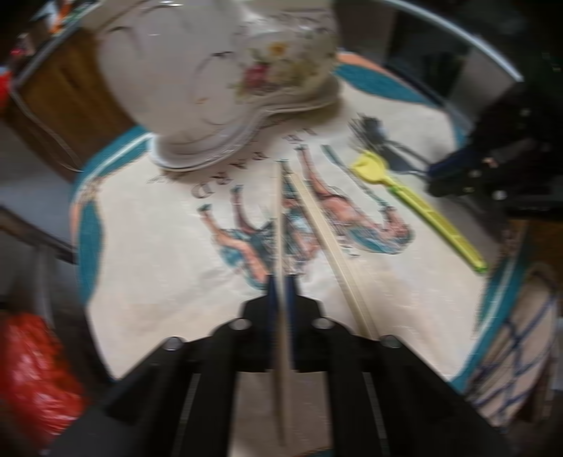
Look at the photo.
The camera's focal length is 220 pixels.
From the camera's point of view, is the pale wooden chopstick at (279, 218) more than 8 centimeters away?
Yep
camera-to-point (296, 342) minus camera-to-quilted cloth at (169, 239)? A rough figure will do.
Around -7 centimeters
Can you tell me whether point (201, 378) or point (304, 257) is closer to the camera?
Point (201, 378)
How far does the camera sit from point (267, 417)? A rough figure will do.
Around 9 centimeters
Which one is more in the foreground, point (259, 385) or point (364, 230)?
Point (259, 385)
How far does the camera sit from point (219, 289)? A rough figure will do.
Around 12 centimeters
